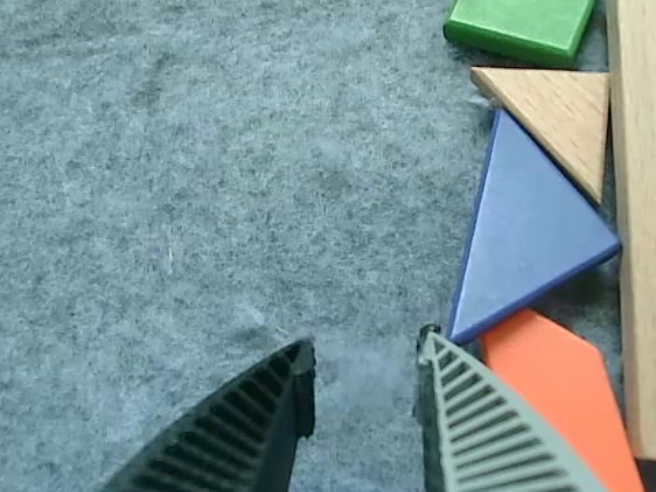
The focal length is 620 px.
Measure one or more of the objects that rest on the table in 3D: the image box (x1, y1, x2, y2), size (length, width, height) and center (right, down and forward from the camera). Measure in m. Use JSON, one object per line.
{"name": "blue triangle block", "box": [450, 111, 620, 343], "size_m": [0.059, 0.032, 0.018], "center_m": [0.050, -0.003, 0.143]}

